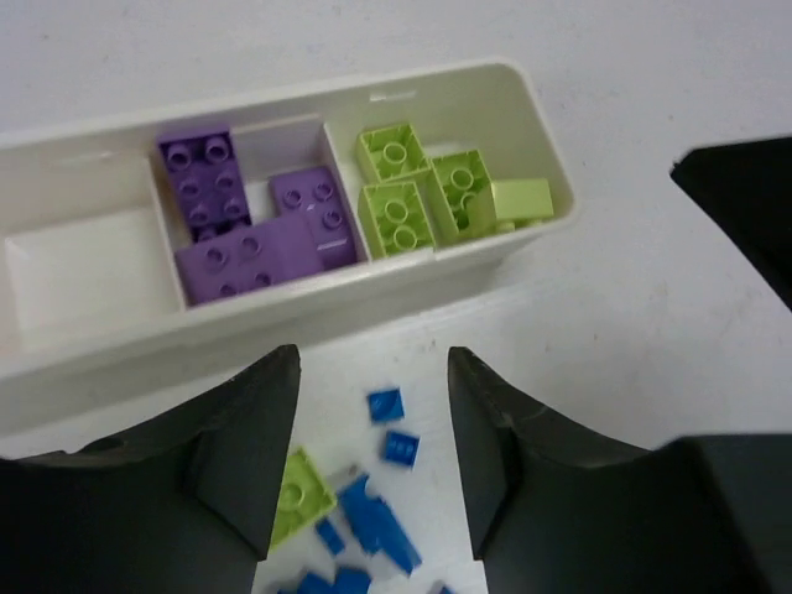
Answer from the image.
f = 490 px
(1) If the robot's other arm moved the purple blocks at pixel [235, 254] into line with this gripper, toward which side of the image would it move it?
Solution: right
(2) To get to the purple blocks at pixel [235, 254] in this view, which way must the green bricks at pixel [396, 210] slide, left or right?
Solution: left
